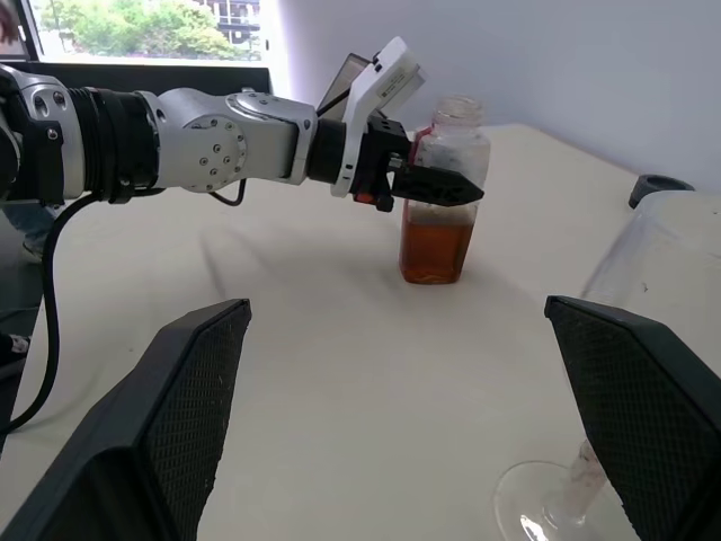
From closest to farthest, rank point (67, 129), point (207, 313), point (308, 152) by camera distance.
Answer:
1. point (207, 313)
2. point (67, 129)
3. point (308, 152)

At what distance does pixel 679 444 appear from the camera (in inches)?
2.45

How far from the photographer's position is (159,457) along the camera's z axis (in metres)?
0.059

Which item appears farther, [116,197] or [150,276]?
[150,276]

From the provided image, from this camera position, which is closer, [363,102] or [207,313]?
[207,313]

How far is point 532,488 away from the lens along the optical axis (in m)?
0.247

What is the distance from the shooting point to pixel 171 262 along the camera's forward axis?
40.9 centimetres

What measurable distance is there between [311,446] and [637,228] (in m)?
0.203

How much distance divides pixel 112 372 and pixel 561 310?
0.296 metres

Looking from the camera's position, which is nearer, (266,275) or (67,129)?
(67,129)

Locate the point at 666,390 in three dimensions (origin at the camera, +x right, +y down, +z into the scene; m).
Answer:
(0.046, 0.017, 0.065)

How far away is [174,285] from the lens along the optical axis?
379mm

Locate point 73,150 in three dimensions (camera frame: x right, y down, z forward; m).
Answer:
(-0.165, -0.071, 0.257)

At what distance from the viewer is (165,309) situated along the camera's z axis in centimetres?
35.2

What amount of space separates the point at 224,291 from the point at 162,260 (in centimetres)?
8.0

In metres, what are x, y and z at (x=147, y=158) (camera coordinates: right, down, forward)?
(-0.135, -0.073, 0.284)

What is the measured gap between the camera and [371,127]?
340mm

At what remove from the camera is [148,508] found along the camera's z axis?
0.059 metres

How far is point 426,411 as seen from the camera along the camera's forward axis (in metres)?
0.287

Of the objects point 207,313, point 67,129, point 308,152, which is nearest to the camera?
point 207,313

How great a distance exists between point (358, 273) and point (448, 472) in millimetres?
201

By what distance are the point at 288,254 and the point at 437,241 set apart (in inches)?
5.67

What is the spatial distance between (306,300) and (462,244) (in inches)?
5.65
